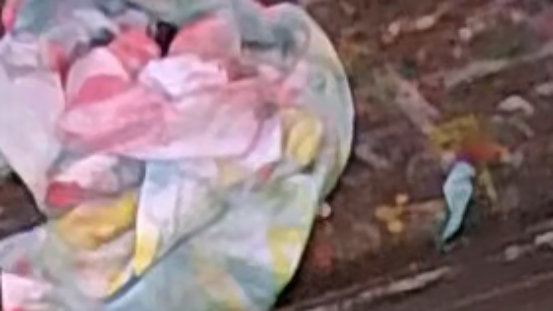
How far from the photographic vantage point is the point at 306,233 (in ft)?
2.141

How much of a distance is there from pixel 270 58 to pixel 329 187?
0.337ft

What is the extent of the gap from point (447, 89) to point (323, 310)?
0.690ft

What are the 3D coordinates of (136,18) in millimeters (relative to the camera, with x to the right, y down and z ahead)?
(-81, -79, 748)

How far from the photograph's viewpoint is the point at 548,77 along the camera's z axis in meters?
0.754

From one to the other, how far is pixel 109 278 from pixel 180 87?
0.101 meters

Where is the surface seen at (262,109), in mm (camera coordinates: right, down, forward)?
(-7, -23, 655)

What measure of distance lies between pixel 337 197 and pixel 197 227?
85 mm

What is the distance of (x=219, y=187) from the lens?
2.138 ft

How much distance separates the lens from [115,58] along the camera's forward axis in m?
0.670

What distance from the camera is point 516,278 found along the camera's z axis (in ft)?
2.055

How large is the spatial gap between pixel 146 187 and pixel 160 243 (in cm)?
3.5

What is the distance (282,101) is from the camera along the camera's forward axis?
0.683 m

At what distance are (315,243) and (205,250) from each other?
62 millimetres

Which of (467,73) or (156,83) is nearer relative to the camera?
(156,83)

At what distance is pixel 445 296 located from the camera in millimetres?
618

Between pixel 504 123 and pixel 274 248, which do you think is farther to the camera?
pixel 504 123

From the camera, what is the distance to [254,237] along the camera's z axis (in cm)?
64.5

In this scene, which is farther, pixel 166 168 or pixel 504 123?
pixel 504 123

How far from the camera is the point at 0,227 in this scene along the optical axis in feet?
2.218

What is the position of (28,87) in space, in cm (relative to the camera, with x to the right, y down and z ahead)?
(-13.5, -3.7, 70.5)
